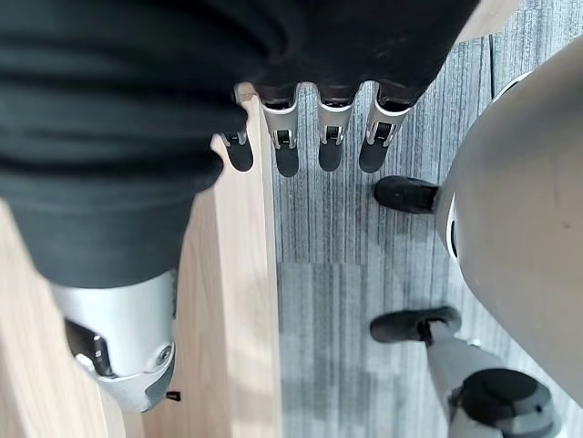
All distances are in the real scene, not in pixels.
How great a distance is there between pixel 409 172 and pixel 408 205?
74 millimetres

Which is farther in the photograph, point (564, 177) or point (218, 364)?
point (218, 364)

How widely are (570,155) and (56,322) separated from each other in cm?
30.4

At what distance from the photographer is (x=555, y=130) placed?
0.446 feet

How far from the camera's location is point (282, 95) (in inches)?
3.93

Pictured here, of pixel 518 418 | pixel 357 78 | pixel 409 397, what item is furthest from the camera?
pixel 409 397

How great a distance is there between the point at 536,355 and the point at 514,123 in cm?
14.1

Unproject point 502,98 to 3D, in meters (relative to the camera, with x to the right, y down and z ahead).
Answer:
(0.155, -0.092, 0.194)

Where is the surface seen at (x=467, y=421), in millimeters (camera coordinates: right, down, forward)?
(189, 187, 278)

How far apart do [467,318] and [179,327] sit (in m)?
0.588

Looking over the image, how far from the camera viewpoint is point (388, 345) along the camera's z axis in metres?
0.603

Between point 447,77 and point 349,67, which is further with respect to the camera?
point 447,77

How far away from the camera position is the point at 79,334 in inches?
2.83

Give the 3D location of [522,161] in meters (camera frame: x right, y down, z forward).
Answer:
(0.136, -0.039, 0.157)

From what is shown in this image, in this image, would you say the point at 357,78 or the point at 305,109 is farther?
the point at 305,109

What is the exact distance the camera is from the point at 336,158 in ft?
0.551

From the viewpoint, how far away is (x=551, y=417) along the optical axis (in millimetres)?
251

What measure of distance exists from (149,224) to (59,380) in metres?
0.218

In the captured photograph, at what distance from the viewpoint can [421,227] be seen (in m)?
0.558

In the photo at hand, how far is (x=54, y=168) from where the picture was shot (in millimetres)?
46

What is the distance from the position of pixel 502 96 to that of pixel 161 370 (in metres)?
0.261

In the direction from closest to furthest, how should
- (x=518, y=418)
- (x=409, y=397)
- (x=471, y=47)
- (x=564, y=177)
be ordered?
1. (x=564, y=177)
2. (x=518, y=418)
3. (x=471, y=47)
4. (x=409, y=397)

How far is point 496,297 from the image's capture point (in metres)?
0.192
